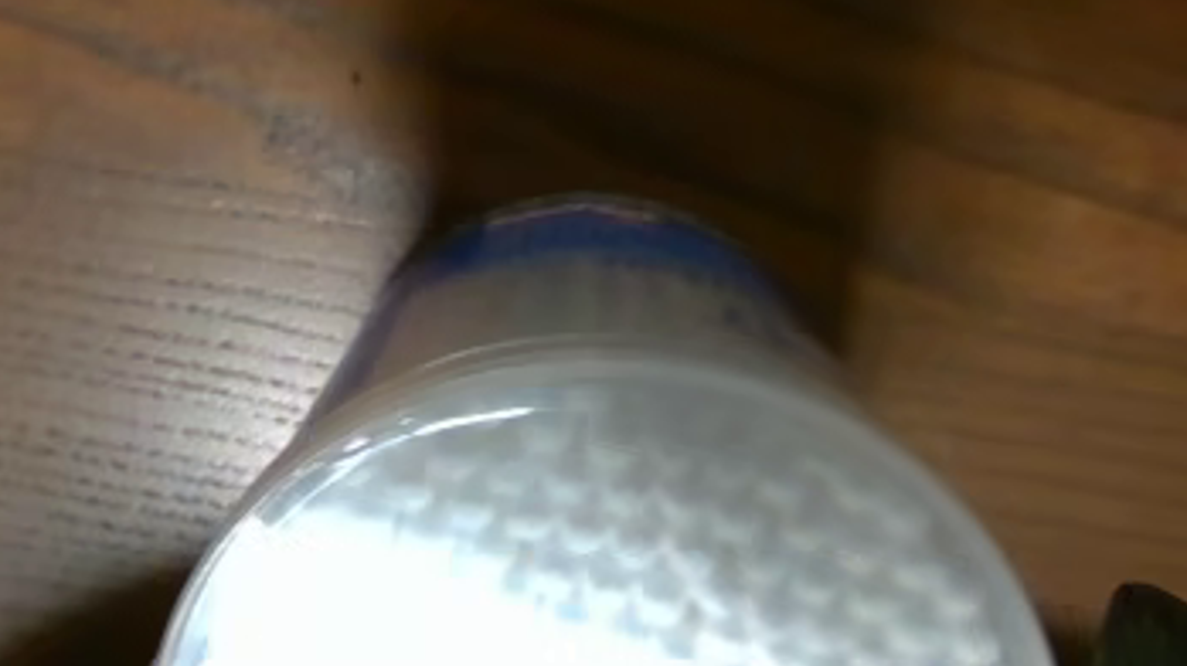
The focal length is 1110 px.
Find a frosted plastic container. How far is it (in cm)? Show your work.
Location: (607, 650)
Endpoints: (212, 552), (994, 552)
Span in pixels = 994 - 212 = 782 px
True span ~ 6.6 cm
Depth = focal length * true span / span in pixels = 1110 * 6.6 / 782 = 9.4 cm
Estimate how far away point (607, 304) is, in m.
0.105
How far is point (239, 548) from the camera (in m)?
0.094
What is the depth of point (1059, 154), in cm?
16.2
